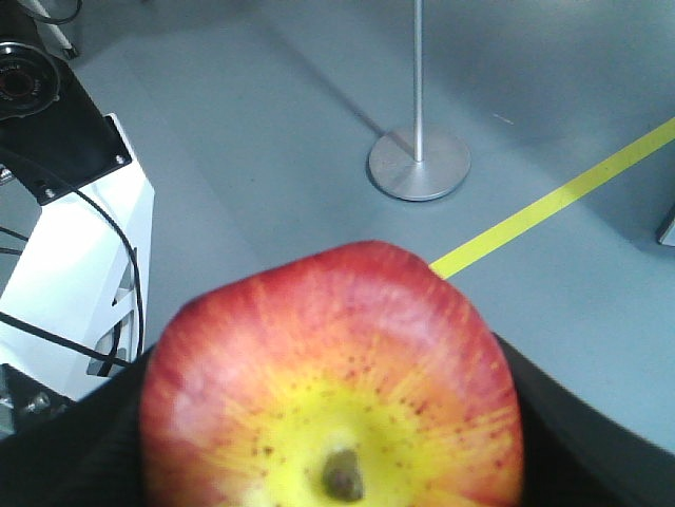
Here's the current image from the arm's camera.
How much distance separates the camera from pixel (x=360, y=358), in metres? I'd say 0.087 m.
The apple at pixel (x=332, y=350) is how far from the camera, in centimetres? The apple at pixel (x=332, y=350) sits about 8.7 cm away.
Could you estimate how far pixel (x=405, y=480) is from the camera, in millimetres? I'd say 83 mm.
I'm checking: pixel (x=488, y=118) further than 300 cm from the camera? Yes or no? No
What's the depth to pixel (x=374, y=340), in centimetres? It's about 8.8 cm away.
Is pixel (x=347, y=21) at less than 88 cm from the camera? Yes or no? No
